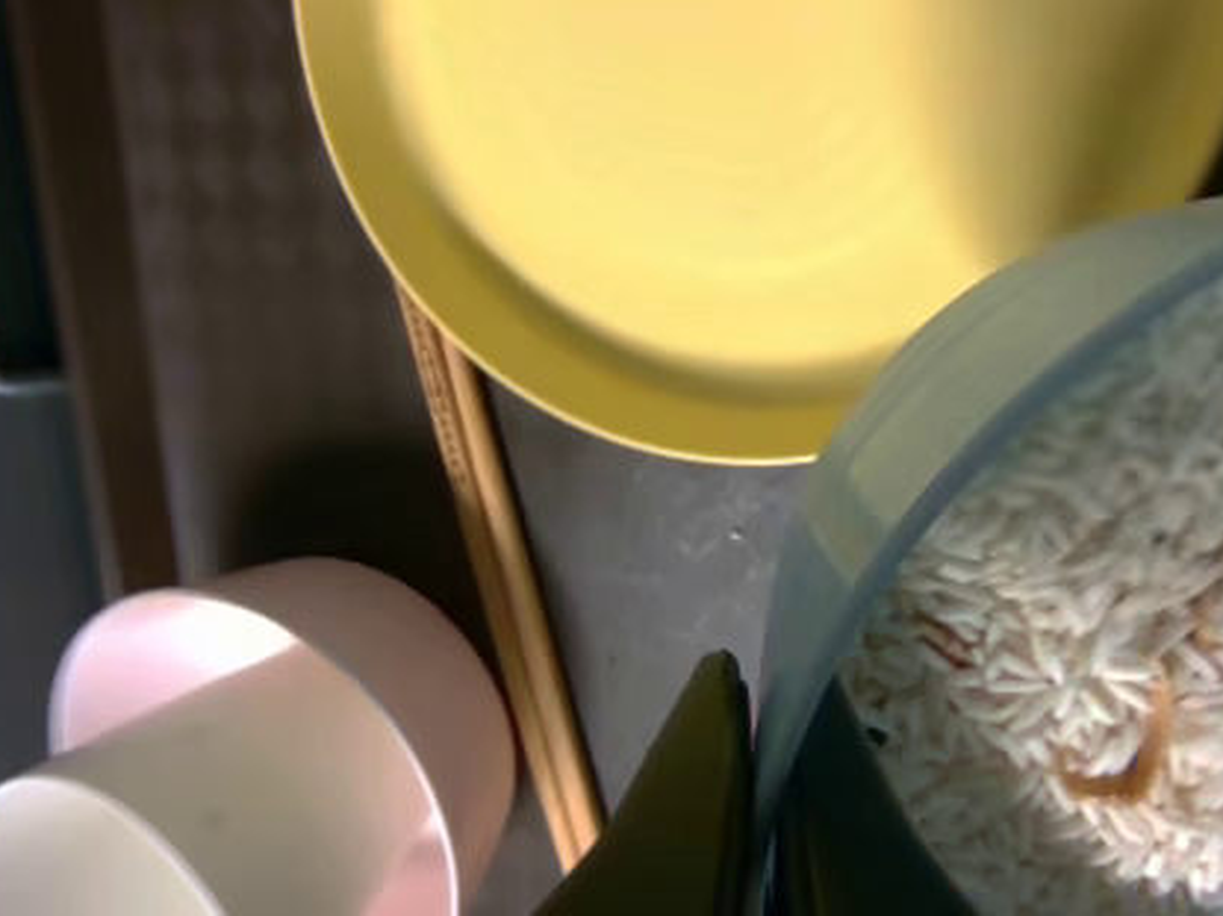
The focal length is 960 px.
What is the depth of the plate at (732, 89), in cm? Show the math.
Physical size ~ 17.6 cm
Edges: (334, 159), (1209, 159)
Size in pixels = 1209 - 334 = 875 px
Depth = focal length * physical size / size in pixels = 960 * 17.6 / 875 = 19.3 cm
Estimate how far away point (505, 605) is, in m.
0.24
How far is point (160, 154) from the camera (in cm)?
24.8
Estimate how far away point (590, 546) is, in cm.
23.5
